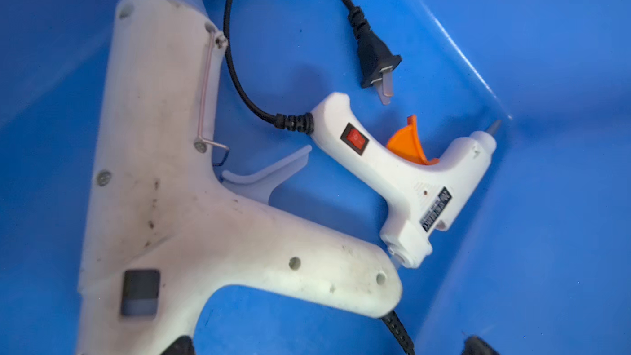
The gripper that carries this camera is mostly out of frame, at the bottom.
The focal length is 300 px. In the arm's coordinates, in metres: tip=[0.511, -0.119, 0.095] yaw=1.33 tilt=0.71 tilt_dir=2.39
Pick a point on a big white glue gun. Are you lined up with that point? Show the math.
Big white glue gun: at (155, 179)
Going straight down, the gripper lands at: (272, 301)
Offset right in the image: about -0.054 m
Offset up in the image: about 0.054 m
Image right, in the arm's axes = (cos(yaw), sin(yaw)) = (cos(1.33), sin(1.33)) = (0.238, 0.971)
Image up, in the arm's axes = (-sin(yaw), cos(yaw)) = (-0.971, 0.238)
Move = offset right * image right + offset up * image up = -0.054 * (0.238, 0.971) + 0.054 * (-0.971, 0.238) = (-0.065, -0.040) m
Goal = tip + move = (0.511, -0.119) + (-0.065, -0.040) = (0.446, -0.159) m
Distance to move = sqrt((-0.065)^2 + (-0.040)^2) = 0.076 m
Lined up (within 0.02 m)? 0.076 >= 0.02, so no
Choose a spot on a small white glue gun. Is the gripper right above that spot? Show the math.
Small white glue gun: at (402, 179)
Going straight down, the gripper lands at: (272, 301)
Offset right in the image: about 0.070 m
Offset up in the image: about 0.063 m
Image right, in the arm's axes = (cos(yaw), sin(yaw)) = (cos(1.33), sin(1.33)) = (0.238, 0.971)
Image up, in the arm's axes = (-sin(yaw), cos(yaw)) = (-0.971, 0.238)
Move = offset right * image right + offset up * image up = 0.070 * (0.238, 0.971) + 0.063 * (-0.971, 0.238) = (-0.045, 0.083) m
Goal = tip + move = (0.511, -0.119) + (-0.045, 0.083) = (0.466, -0.036) m
Distance to move = sqrt((-0.045)^2 + 0.083^2) = 0.094 m
Lined up (within 0.02 m)? 0.094 >= 0.02, so no
